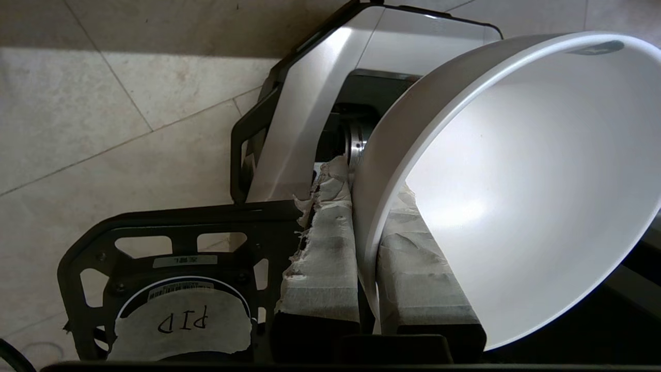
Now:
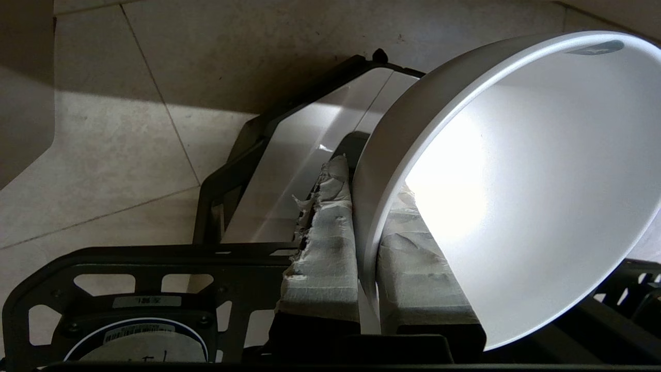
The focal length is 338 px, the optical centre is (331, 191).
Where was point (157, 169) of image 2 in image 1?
[108, 118]
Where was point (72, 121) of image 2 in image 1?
[16, 75]
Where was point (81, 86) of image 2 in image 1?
[14, 39]
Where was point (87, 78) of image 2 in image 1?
[18, 31]
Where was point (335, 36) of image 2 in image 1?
out of view
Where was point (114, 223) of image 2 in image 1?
[81, 172]
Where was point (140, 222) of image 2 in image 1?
[105, 171]
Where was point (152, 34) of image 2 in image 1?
out of view
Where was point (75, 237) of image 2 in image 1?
[49, 187]
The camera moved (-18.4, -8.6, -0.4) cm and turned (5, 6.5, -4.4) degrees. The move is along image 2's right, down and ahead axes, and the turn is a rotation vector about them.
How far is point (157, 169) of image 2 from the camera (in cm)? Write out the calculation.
Match in image 1: (108, 118)
Lens distortion: small
Corrected for the turn = (108, 118) rotated by (-5, -6.5, 4.4) degrees = (59, 124)
Parallax in x = 59 − 157 = -98 px
Pixels from centre = 59 − 331 = -272 px
Depth = (focal length × move right − pixels from centre × move ahead) / parallax = (338 × (-18.4) − (-272) × (-0.4)) / (-98) = (-6219.2 − 108.8) / (-98) = -6328 / (-98) = 64.6 cm
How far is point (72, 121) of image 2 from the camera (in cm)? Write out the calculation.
Match in image 1: (16, 75)
Lens distortion: small
Corrected for the turn = (16, 75) rotated by (-5, -6.5, 4.4) degrees = (-42, 68)
Parallax in x = -42 − 72 = -114 px
Pixels from centre = -42 − 331 = -373 px
Depth = (focal length × move right − pixels from centre × move ahead) / parallax = (338 × (-18.4) − (-373) × (-0.4)) / (-114) = (-6219.2 − 149.2) / (-114) = -6368.4 / (-114) = 55.9 cm
